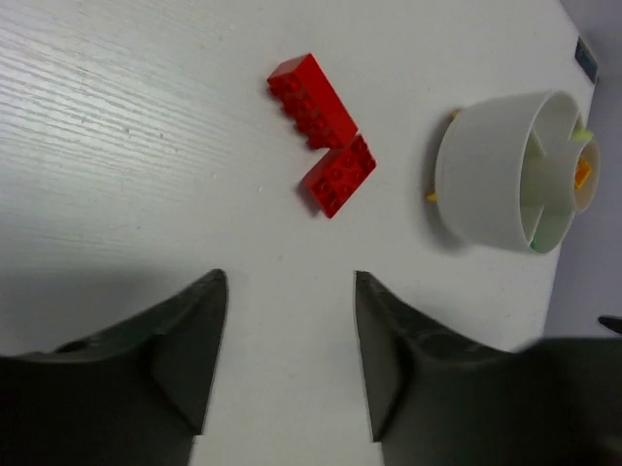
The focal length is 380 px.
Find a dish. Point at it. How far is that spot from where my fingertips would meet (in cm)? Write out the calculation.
Where the fingertips would meet: at (290, 279), depth ≈ 14.9 cm
Dish: at (466, 165), depth ≈ 33.4 cm
Ahead = object depth − fingertip depth = 33.4 − 14.9 = 18.5 cm
Right of the fingertips ≈ 14.9 cm
Down from the fingertips ≈ -7.9 cm
Distance = √(ahead² + right² + down²) = √(18.5² + 14.9² + (-7.9)²) = 25.0 cm
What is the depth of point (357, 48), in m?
0.30
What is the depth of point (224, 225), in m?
0.25
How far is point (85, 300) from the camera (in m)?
0.21
